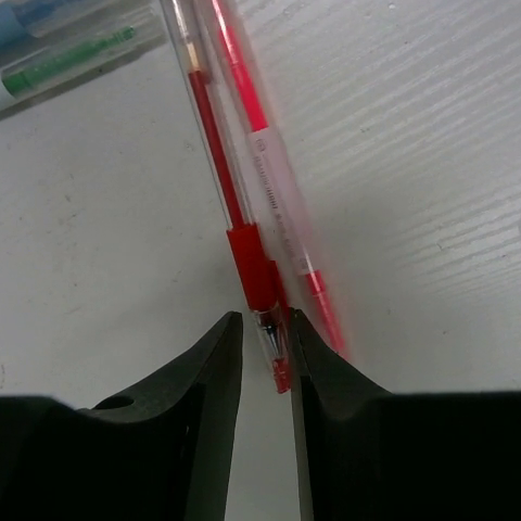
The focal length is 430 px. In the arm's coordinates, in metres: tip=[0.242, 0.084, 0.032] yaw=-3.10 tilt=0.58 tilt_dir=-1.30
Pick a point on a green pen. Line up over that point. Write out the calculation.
Green pen: pixel (117, 38)
Spot straight below the gripper: (266, 314)
Offset right in the image ≈ -0.044 m
Offset up in the image ≈ 0.091 m
Image right, in the arm's axes = (cos(yaw), sin(yaw)) = (cos(-3.10), sin(-3.10)) = (-0.999, -0.042)
Image up, in the arm's axes = (-sin(yaw), cos(yaw)) = (0.042, -0.999)
Move = offset right × image right + offset up × image up = -0.044 × (-0.999, -0.042) + 0.091 × (0.042, -0.999) = (0.048, -0.089) m
Target = tip + move = (0.242, 0.084) + (0.048, -0.089) = (0.290, -0.005) m
Distance to move = √(0.048² + (-0.089)²) = 0.101 m
Lined up before moving (within 0.02 m)? 0.101 ≥ 0.02, so no
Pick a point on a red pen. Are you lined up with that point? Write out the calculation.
Red pen: pixel (271, 162)
Spot straight below the gripper: (266, 314)
Offset right in the image ≈ 0.002 m
Offset up in the image ≈ 0.053 m
Image right, in the arm's axes = (cos(yaw), sin(yaw)) = (cos(-3.10), sin(-3.10)) = (-0.999, -0.042)
Image up, in the arm's axes = (-sin(yaw), cos(yaw)) = (0.042, -0.999)
Move = offset right × image right + offset up × image up = 0.002 × (-0.999, -0.042) + 0.053 × (0.042, -0.999) = (0.000, -0.053) m
Target = tip + move = (0.242, 0.084) + (0.000, -0.053) = (0.242, 0.031) m
Distance to move = √(0.000² + (-0.053)²) = 0.053 m
Lined up (within 0.02 m)? 0.053 ≥ 0.02, so no
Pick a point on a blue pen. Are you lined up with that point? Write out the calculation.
Blue pen: pixel (13, 21)
Spot straight below the gripper: (266, 314)
Offset right in the image ≈ -0.073 m
Offset up in the image ≈ 0.095 m
Image right, in the arm's axes = (cos(yaw), sin(yaw)) = (cos(-3.10), sin(-3.10)) = (-0.999, -0.042)
Image up, in the arm's axes = (-sin(yaw), cos(yaw)) = (0.042, -0.999)
Move = offset right × image right + offset up × image up = -0.073 × (-0.999, -0.042) + 0.095 × (0.042, -0.999) = (0.077, -0.092) m
Target = tip + move = (0.242, 0.084) + (0.077, -0.092) = (0.319, -0.008) m
Distance to move = √(0.077² + (-0.092)²) = 0.120 m
Lined up (within 0.02 m)? 0.120 ≥ 0.02, so no
